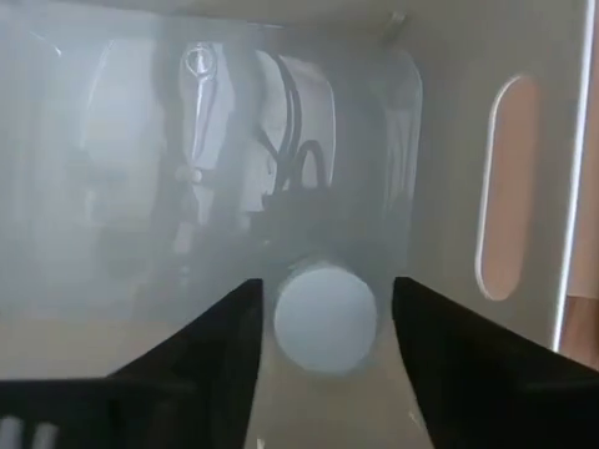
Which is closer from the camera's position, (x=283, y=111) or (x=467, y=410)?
(x=467, y=410)

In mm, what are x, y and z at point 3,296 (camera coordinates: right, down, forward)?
(-116, 28, 156)

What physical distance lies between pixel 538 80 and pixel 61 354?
0.22m

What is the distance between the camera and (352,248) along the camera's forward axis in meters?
0.16

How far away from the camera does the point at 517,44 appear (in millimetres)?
165

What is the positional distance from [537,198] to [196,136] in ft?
0.46

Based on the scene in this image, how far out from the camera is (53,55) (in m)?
0.15

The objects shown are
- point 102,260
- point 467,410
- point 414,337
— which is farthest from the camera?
point 102,260

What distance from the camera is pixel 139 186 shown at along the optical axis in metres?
0.16

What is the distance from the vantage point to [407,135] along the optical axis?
0.530 feet

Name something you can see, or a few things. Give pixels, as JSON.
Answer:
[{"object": "white-capped medicine bottle", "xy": [323, 317]}]

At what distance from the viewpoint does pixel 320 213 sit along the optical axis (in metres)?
0.16

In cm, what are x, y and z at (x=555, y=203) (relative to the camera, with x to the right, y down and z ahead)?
(10.6, -0.9, 16.7)

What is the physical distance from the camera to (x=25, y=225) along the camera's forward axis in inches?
6.10

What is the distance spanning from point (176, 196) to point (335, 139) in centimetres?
6.6

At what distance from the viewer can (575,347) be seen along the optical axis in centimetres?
17.1

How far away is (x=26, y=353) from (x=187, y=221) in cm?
8.2

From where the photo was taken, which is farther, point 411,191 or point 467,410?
point 411,191
